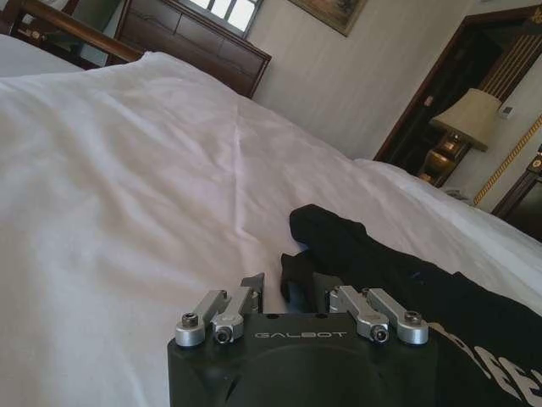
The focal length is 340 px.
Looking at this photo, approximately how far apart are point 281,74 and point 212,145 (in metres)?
2.98

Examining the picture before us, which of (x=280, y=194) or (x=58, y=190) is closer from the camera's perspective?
(x=58, y=190)

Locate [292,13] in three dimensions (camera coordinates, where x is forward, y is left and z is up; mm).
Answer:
(3014, -177, 1760)

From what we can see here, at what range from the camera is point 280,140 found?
0.84 metres

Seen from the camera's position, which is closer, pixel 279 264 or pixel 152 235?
pixel 152 235

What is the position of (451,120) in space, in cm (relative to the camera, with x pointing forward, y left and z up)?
(224.9, -120.8, 59.1)

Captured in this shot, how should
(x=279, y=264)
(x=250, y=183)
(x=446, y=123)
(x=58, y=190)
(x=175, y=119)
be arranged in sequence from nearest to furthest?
(x=58, y=190), (x=279, y=264), (x=250, y=183), (x=175, y=119), (x=446, y=123)

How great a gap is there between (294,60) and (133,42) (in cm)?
143.2

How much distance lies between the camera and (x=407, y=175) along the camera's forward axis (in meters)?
1.60

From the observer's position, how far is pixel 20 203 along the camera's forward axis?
0.20 meters

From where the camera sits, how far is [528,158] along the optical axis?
81.03 inches

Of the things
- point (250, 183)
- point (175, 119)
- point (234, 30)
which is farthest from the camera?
point (234, 30)

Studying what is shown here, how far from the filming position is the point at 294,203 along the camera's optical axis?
455mm

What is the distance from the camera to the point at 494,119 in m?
2.21

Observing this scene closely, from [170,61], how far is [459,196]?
1907 mm

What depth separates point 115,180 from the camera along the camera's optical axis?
0.28 metres

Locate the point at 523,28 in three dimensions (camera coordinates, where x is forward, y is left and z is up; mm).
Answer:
(2459, -1849, 1327)

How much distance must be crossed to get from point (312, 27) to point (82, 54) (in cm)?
205.4

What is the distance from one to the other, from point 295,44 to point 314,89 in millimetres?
455

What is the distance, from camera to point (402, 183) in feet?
4.61

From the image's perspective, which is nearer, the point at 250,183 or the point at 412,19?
the point at 250,183

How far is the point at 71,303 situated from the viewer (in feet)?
0.52

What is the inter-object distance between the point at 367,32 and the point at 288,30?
768 millimetres
